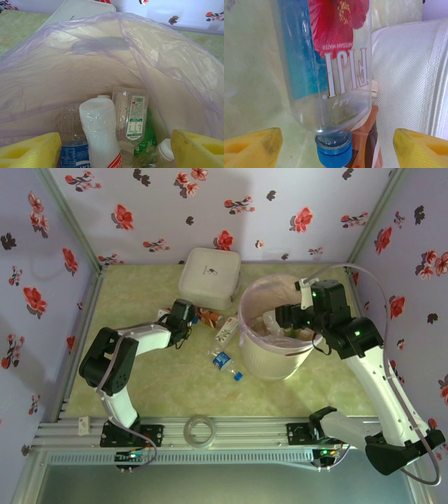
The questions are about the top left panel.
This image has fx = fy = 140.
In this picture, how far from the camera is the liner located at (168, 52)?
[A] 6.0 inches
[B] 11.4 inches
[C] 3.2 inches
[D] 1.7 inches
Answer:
A
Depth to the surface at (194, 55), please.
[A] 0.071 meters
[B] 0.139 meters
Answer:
B
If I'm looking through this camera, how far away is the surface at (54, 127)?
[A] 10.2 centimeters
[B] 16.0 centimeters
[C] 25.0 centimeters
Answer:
C
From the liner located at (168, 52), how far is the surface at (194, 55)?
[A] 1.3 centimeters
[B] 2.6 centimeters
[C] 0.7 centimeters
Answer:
B
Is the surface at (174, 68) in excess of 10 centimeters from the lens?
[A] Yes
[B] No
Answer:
A
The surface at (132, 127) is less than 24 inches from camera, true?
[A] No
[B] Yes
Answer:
B
